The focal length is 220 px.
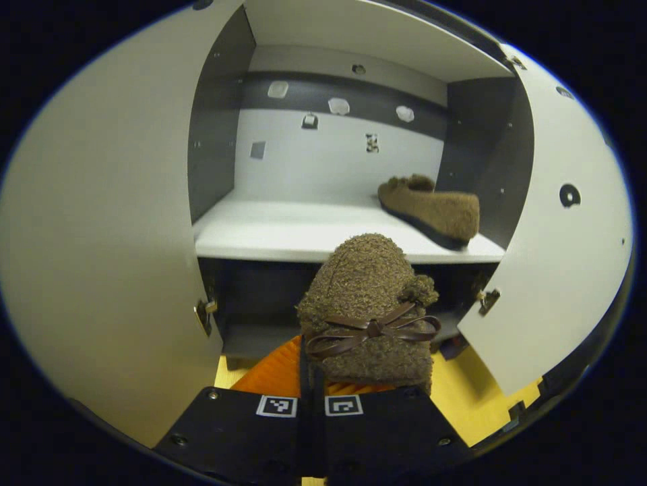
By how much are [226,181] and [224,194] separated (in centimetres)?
2.9

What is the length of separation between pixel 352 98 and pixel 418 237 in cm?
35.9

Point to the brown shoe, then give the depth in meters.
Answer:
[366, 307], 0.124 meters

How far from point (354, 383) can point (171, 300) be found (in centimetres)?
16.2

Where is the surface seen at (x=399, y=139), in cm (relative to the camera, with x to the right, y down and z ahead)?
(18.1, -27.3, 42.7)

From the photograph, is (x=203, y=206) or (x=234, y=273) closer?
(x=203, y=206)

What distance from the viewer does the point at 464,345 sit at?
357mm

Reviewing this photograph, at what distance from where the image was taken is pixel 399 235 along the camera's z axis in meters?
0.296

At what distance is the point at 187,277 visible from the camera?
0.185m

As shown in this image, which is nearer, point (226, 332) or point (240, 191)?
point (226, 332)

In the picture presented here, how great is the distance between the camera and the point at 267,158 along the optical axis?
0.414 meters

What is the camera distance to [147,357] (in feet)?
0.315

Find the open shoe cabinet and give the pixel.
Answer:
(346, 232)

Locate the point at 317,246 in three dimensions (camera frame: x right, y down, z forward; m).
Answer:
(-0.006, 0.004, 0.238)

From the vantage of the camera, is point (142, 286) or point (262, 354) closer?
point (142, 286)

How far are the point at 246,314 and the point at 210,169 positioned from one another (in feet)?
0.915

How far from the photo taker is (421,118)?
40.1cm

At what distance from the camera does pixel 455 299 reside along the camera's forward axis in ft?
1.269

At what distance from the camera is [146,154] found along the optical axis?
0.096 m
